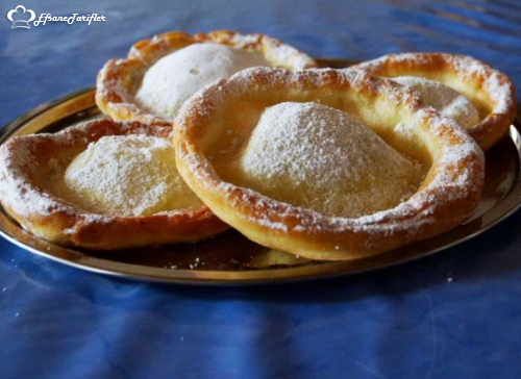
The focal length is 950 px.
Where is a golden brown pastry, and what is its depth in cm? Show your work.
Position in the image: (326, 161)
Edges: (174, 136), (482, 184)
Size in pixels = √((482 - 174)² + (184 - 136)²) = 312 px
True size ≈ 12.5 cm
Depth = focal length × true size / size in pixels = 950 × 12.5 / 312 = 38.1 cm
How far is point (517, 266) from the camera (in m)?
0.37
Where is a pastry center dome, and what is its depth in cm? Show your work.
Position in the image: (324, 162)
Edges: (247, 144), (418, 183)
Size in pixels = √((418 - 247)² + (183 - 144)²) = 175 px
True size ≈ 7.0 cm
Depth = focal length × true size / size in pixels = 950 × 7.0 / 175 = 38.0 cm
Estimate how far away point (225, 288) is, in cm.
35.7
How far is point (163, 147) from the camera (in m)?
0.41
